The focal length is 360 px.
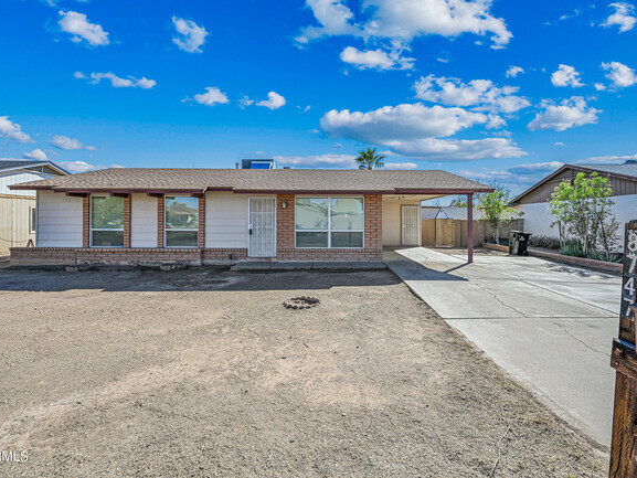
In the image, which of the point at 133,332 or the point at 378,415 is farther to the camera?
the point at 133,332

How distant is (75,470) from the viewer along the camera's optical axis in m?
2.34

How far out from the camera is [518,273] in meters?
10.5

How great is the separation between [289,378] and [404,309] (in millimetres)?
3438

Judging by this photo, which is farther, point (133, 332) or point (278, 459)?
point (133, 332)

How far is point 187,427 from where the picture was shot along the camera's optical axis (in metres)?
2.85

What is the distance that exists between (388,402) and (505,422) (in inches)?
37.5

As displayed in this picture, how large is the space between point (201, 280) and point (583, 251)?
1343cm

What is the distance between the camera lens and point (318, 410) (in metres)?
3.17

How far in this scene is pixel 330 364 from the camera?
420 cm

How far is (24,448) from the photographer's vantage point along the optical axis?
2.57m

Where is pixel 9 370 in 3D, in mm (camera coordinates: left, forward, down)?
(3470, 3888, 1475)

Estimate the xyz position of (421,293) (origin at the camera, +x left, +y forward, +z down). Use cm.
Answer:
(-223, 784, 118)

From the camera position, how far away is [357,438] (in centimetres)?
275

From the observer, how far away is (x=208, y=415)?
3.04 meters

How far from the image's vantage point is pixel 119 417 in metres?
2.98

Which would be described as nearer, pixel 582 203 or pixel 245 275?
pixel 245 275

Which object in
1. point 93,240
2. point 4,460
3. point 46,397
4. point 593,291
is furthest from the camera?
point 93,240

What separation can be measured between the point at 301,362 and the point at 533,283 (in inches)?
284

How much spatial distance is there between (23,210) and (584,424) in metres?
21.4

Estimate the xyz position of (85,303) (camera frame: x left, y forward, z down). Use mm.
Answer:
(4745, 7106, 1304)

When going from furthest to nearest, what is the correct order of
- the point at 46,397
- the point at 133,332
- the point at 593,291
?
the point at 593,291, the point at 133,332, the point at 46,397

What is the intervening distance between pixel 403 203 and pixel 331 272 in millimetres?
8820
